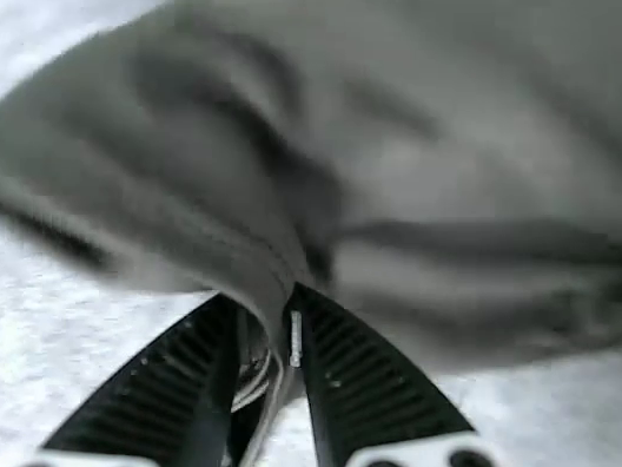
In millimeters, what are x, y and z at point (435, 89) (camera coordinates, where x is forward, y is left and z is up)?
(133, -31, 36)

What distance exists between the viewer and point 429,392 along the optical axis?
0.302ft

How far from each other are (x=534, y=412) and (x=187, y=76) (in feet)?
0.58

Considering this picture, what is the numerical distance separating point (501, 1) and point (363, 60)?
3.6 cm

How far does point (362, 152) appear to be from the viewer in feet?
0.46

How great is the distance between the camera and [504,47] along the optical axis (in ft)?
0.43

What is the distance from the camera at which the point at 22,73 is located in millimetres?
154

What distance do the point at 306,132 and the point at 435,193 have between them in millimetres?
38

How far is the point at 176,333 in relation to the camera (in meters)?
0.11

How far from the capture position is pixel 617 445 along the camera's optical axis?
21.9cm

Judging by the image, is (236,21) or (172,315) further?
(172,315)

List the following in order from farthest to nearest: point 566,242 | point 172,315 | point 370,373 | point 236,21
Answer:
point 172,315
point 566,242
point 236,21
point 370,373

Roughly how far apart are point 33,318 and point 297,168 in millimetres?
118

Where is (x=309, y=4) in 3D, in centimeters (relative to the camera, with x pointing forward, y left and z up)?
(12.7, 0.0, 5.5)

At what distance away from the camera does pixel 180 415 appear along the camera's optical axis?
8.8cm

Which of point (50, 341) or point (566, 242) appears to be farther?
point (50, 341)

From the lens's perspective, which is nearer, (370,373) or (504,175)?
(370,373)

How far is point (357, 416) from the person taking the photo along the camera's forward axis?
8.7cm

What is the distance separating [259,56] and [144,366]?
0.254 ft

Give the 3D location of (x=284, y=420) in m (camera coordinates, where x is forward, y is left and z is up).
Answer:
(0.212, 0.010, -0.072)

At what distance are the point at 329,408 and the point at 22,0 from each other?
0.14m

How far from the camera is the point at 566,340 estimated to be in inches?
6.33

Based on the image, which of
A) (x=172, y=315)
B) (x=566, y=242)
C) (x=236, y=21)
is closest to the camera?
(x=236, y=21)
